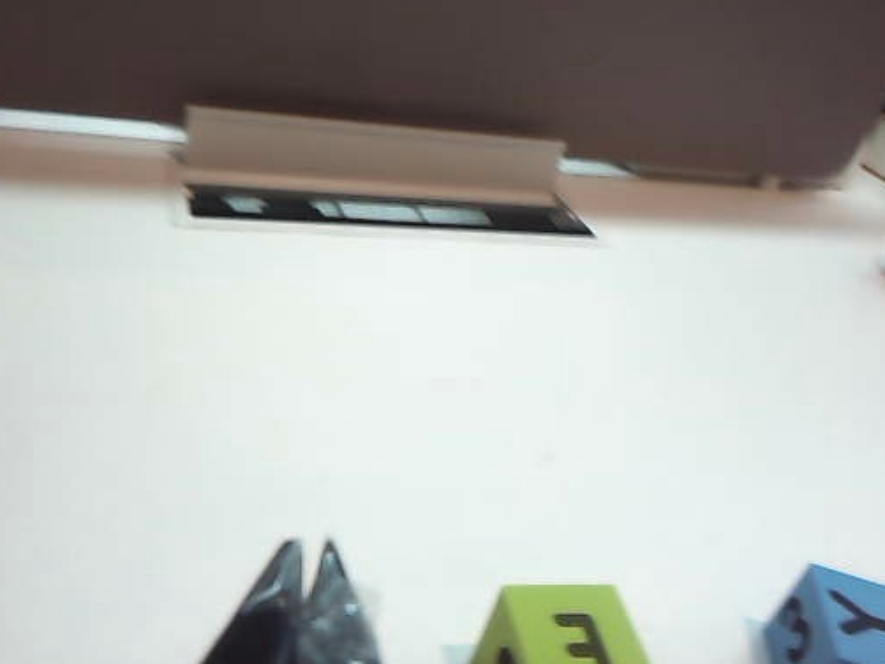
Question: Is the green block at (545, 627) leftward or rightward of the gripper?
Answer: right

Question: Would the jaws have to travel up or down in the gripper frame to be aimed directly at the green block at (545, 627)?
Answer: down

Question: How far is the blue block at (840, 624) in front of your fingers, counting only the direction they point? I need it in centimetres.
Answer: 16.2

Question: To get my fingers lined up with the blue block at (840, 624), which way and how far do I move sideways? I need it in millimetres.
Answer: 203 right

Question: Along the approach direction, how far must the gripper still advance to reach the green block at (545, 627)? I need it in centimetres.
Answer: 14.0

